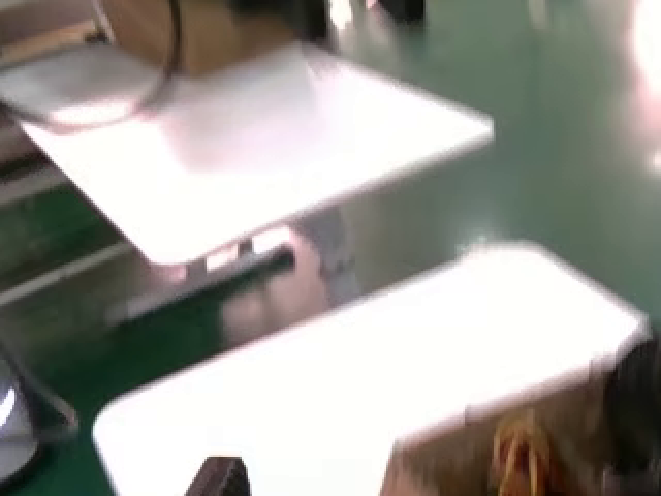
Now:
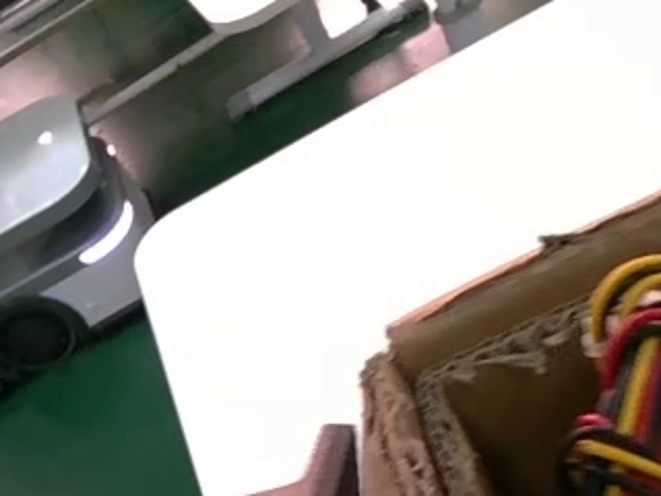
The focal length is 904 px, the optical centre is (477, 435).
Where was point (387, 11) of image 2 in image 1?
[257, 254]
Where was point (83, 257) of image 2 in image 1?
out of view
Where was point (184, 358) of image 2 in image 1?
out of view
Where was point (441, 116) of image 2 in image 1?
[339, 351]
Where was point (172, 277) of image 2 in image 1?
[127, 447]
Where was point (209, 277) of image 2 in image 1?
[159, 449]
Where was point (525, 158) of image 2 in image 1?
[402, 385]
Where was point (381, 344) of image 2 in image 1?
out of view
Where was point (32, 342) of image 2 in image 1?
out of view
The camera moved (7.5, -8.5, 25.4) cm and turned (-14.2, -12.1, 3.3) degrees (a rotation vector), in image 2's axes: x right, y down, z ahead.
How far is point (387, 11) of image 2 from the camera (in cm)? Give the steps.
In image 1: (257, 254)
Lens distortion: small
With the camera's turn undone = (257, 254) rotated by (14.2, 12.1, -3.3) degrees = (426, 21)
Parallax in x = 426 - 387 = 39 px
Pixels from centre = 426 - 477 = -51 px
Depth = (focal length * move right - pixels from centre * move ahead) / parallax = (904 * 7.5 - (-51) * 25.4) / 39 = (6780 - (-1295.4)) / 39 = 8075.4 / 39 = 207.1 cm
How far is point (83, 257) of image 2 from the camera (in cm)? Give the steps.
In image 1: out of view, so can't triangulate
Depth by eye: about 162.5 cm
